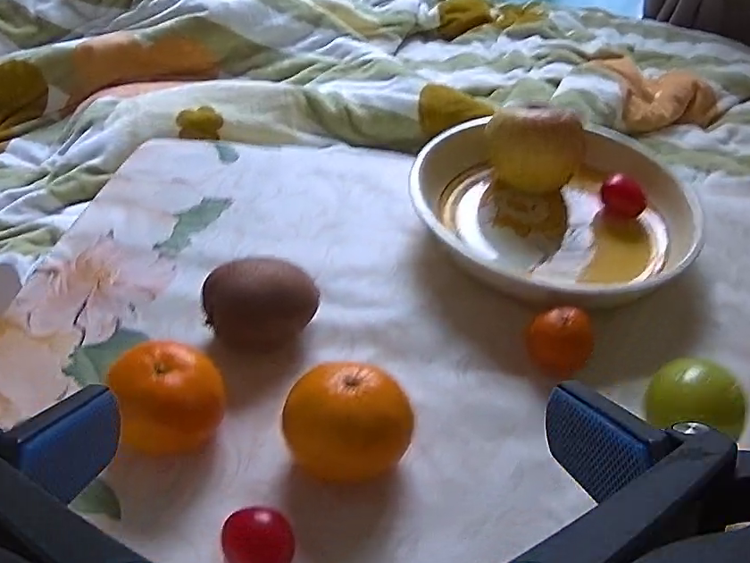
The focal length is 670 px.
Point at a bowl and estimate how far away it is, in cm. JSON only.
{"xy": [543, 248], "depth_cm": 41.1}
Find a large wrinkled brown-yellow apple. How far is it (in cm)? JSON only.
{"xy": [533, 144], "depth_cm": 42.0}
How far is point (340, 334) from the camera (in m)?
0.366
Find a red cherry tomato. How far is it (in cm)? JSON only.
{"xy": [260, 543], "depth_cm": 24.5}
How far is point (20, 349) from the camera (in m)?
0.354
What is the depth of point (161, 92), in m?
0.912
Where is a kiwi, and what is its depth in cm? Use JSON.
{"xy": [260, 301], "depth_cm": 34.1}
